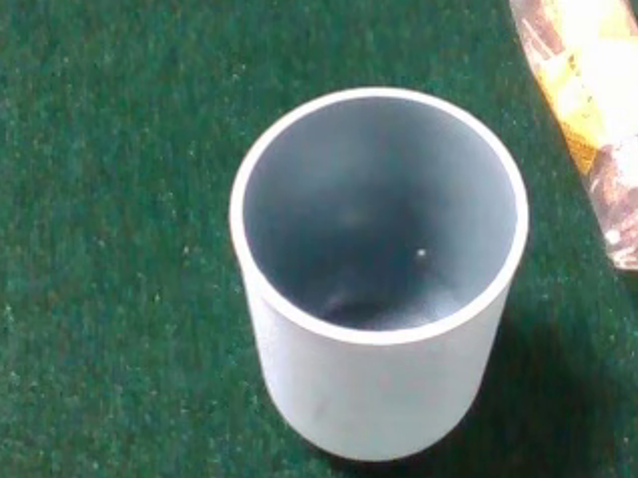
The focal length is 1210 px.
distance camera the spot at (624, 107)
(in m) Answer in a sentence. From the viewpoint of this photo, the spot at (624, 107) is 0.393 metres away.
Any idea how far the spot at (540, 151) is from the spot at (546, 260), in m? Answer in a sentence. Taking depth into account, the spot at (540, 151) and the spot at (546, 260) are 0.043 metres apart.
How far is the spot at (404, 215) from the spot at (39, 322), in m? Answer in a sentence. Measured in 3D, the distance from the spot at (404, 215) to the spot at (39, 322) is 0.125 metres.
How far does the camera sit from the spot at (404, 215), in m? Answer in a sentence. The distance between the lens and the spot at (404, 215) is 0.356 metres.
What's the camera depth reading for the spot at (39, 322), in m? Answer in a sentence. The spot at (39, 322) is at a depth of 0.396 metres.
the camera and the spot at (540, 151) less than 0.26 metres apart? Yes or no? No.
